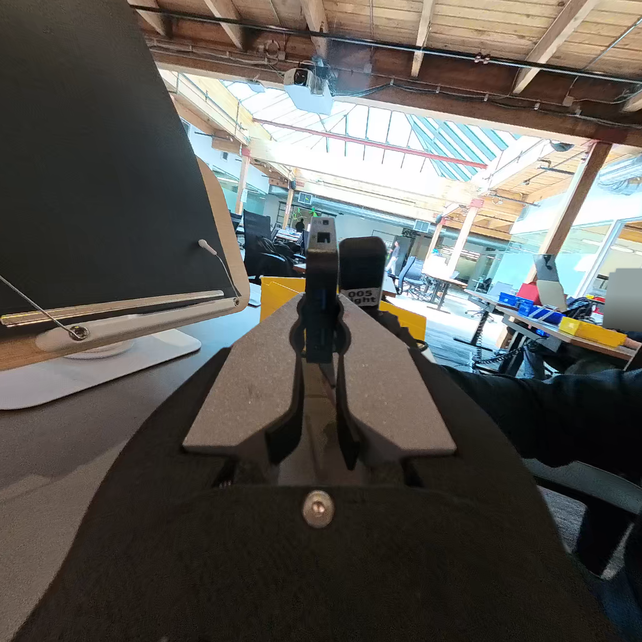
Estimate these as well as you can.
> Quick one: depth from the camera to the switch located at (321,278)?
11.1 cm
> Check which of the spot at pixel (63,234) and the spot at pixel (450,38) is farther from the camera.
The spot at pixel (450,38)
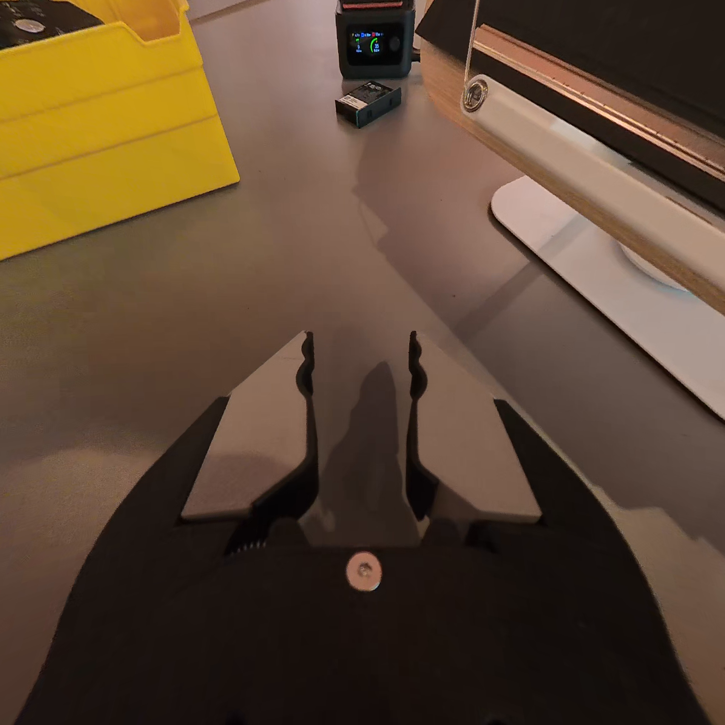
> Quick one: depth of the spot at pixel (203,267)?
22.4 cm
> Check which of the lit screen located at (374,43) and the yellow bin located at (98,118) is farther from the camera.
The lit screen
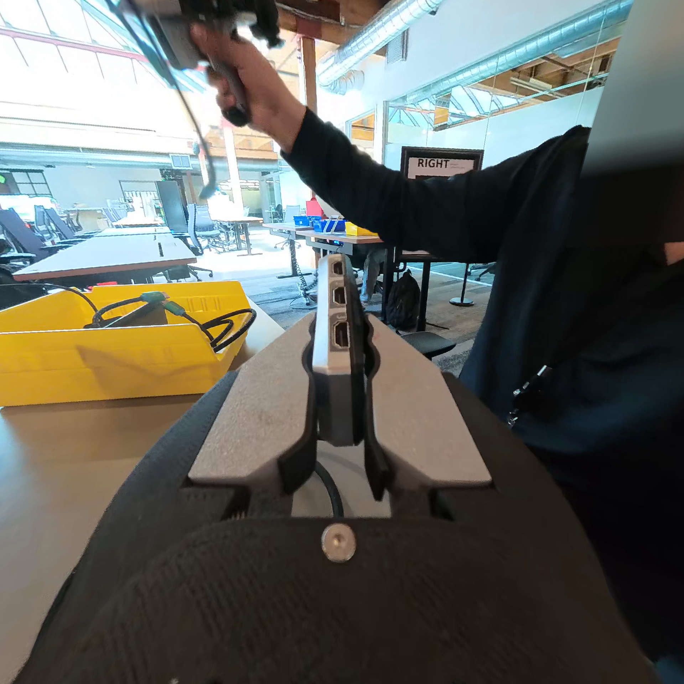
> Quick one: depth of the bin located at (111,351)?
32.8 cm
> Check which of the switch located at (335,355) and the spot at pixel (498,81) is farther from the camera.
The spot at pixel (498,81)
